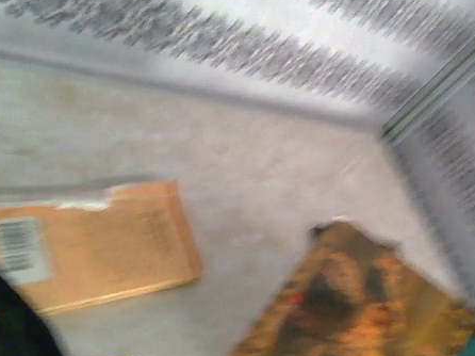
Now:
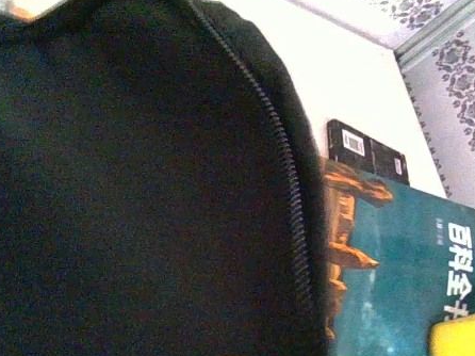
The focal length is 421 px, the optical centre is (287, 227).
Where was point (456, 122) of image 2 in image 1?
[456, 189]
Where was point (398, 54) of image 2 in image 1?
[388, 129]
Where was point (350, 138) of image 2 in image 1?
hidden
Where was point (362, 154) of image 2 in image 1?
hidden
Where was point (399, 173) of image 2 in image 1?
hidden
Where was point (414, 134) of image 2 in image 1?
[413, 212]
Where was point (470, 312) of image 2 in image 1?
out of view
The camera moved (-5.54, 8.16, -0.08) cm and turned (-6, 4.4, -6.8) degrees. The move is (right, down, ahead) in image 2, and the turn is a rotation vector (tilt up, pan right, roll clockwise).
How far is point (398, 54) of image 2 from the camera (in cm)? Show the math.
Same point in image 1: (388, 129)
Lens distortion: small
Without the rotation = (388, 129) rotated by (6, -4.4, 6.8) degrees = (370, 94)
Disparity in y = 94 - 54 = 40 px
Pixels from centre = 94 - 227 = -133 px
Depth = (focal length * move down - pixels from centre * move ahead) / disparity = (421 * 8.16 - (-133) * (-0.08)) / 40 = (3435.36 - 10.64) / 40 = 3424.72 / 40 = 85.6 cm
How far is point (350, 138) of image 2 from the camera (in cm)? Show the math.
Same point in image 1: hidden, so can't triangulate
Depth: about 56.8 cm
